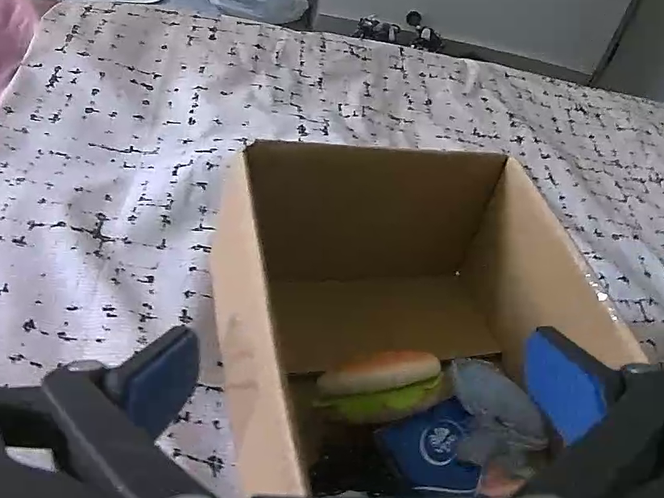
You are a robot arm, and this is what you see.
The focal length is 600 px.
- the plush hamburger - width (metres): 0.033
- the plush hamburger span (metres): 0.062
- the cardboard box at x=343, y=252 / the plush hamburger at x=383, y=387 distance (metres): 0.102
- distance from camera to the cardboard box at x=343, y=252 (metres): 0.356
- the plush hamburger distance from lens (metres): 0.274
